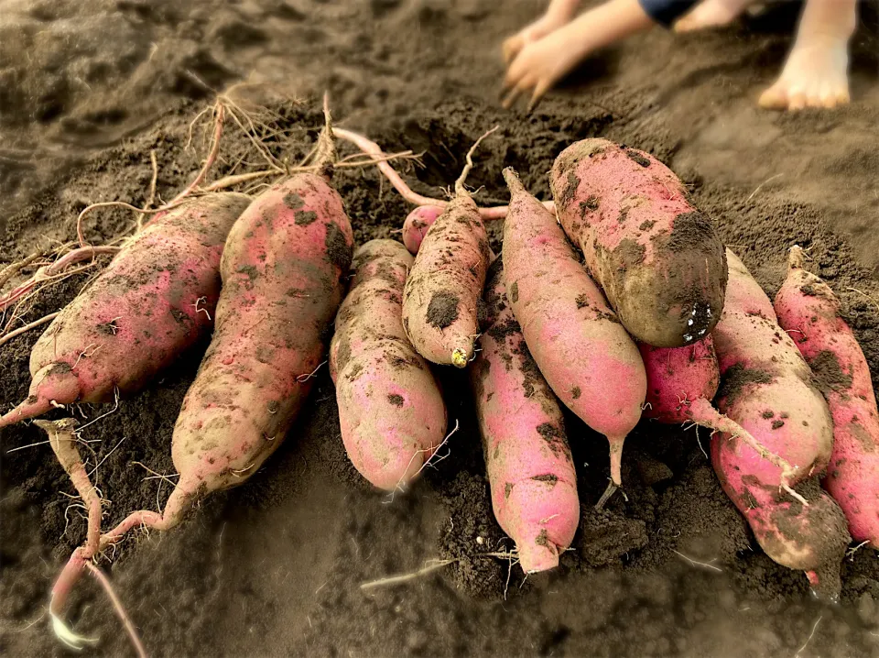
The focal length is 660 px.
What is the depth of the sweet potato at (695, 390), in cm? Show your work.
Opposite edges: (694, 342), (791, 494)
True size ~ 8.8 cm
Size in the image = sqrt((791 - 694)**2 + (494 - 342)**2) = 180 px
Distance from the camera = focal length * true size / size in the image = 660 * 8.8 / 180 = 32.3 cm
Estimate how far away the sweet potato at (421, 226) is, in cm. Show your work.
Opposite edges: (438, 204), (408, 251)
True size ~ 3.5 cm
Size in the image = sqrt((438 - 408)**2 + (251 - 204)**2) = 56 px
Distance from the camera = focal length * true size / size in the image = 660 * 3.5 / 56 = 41.2 cm
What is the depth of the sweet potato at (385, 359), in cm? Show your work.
Opposite edges: (356, 252), (407, 487)
True size ~ 12.0 cm
Size in the image = sqrt((407 - 356)**2 + (487 - 252)**2) = 240 px
Distance from the camera = focal length * true size / size in the image = 660 * 12.0 / 240 = 33.0 cm
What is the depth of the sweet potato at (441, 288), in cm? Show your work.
Opposite edges: (462, 187), (430, 361)
True size ~ 9.1 cm
Size in the image = sqrt((462 - 430)**2 + (361 - 187)**2) = 177 px
Distance from the camera = focal length * true size / size in the image = 660 * 9.1 / 177 = 33.9 cm
